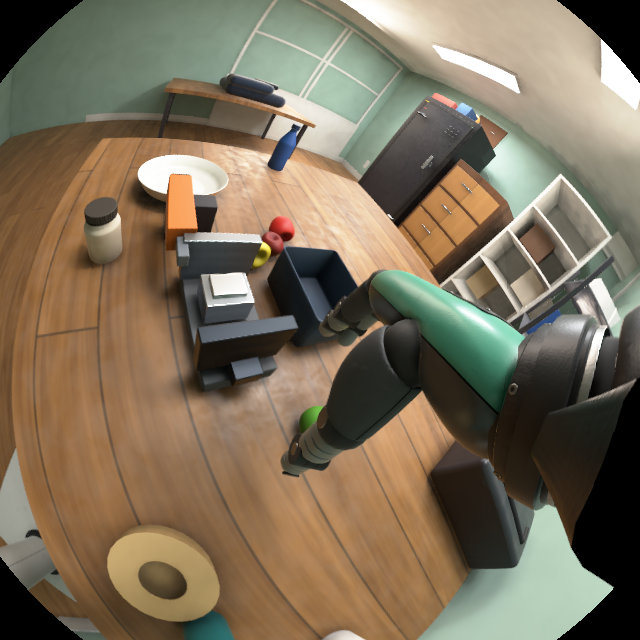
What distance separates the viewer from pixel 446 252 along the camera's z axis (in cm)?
219.4

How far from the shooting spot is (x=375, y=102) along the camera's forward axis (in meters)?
3.220

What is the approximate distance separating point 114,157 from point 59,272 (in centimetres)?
48.4

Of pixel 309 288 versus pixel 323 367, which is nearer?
pixel 323 367

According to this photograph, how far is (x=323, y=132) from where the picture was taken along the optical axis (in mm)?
3621

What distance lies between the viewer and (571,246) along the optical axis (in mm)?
1554

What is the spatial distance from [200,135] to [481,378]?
3825 millimetres

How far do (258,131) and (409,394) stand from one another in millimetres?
4613

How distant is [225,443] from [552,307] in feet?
4.490

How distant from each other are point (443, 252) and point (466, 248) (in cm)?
29.9

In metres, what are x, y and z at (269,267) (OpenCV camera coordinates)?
(-0.106, -0.110, 0.489)

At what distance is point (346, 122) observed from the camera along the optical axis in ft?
11.616

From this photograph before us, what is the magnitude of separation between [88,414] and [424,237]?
2.808 m

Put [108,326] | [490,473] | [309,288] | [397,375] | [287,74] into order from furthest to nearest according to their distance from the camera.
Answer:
[287,74] → [309,288] → [490,473] → [108,326] → [397,375]

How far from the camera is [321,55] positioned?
2133 millimetres

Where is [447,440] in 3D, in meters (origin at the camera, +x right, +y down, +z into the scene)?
(0.312, 0.295, 0.479)

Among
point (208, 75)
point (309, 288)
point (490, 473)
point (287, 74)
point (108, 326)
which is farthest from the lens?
point (287, 74)

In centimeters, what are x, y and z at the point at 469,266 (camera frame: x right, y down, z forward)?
(153.6, -55.0, 209.4)

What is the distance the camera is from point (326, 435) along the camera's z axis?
115mm

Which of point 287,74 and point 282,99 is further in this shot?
point 287,74

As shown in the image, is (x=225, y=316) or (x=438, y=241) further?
(x=438, y=241)

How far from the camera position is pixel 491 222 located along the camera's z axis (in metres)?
1.841

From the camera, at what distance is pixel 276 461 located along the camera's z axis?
0.954 feet
